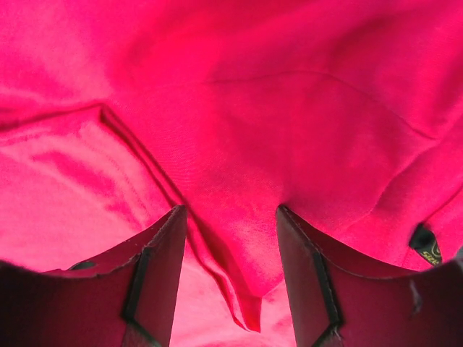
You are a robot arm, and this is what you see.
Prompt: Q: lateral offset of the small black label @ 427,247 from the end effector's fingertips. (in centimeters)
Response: 9.9 centimeters right, approximately.

